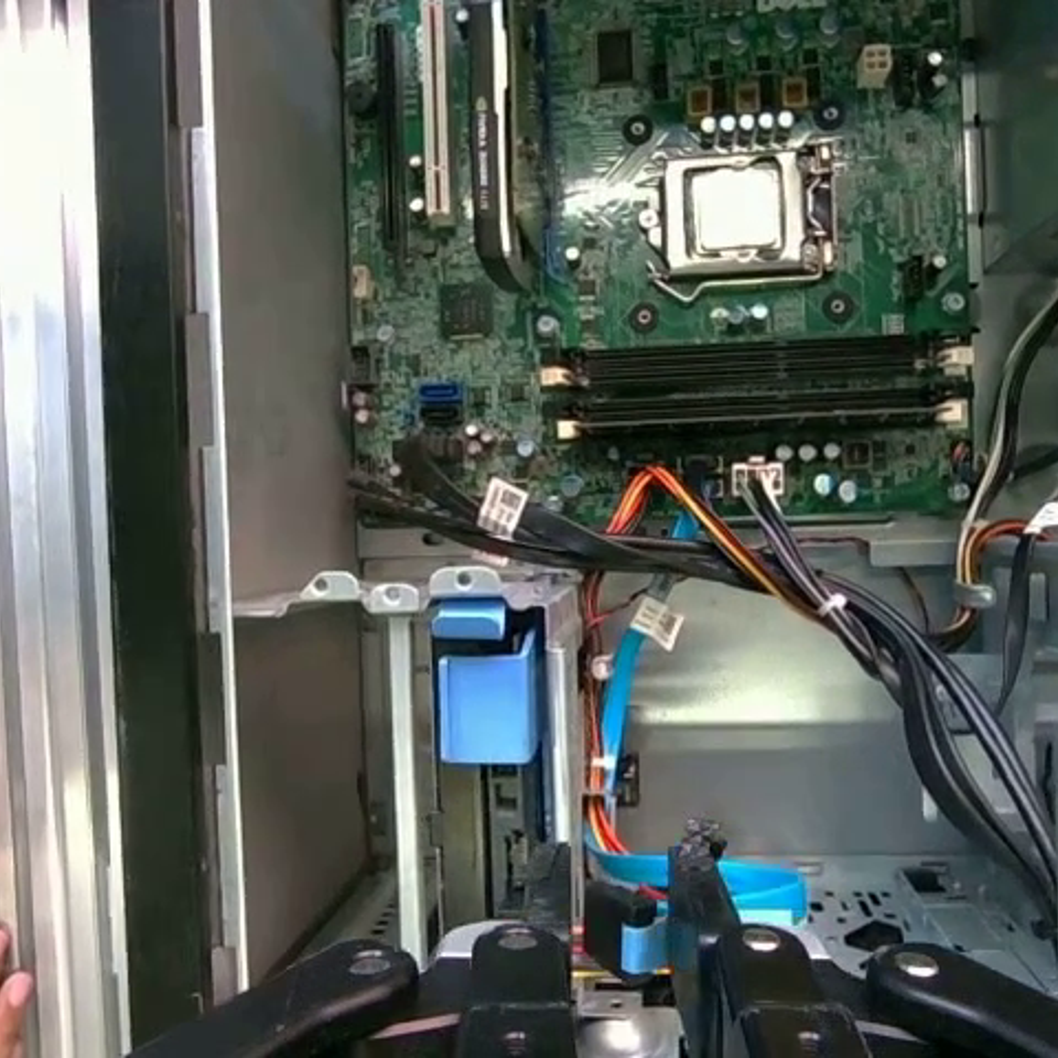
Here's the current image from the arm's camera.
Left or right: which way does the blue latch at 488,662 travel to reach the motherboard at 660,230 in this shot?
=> right
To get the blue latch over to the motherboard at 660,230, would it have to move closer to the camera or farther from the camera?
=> farther
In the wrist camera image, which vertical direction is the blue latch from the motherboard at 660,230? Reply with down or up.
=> down
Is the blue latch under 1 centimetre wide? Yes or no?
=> no
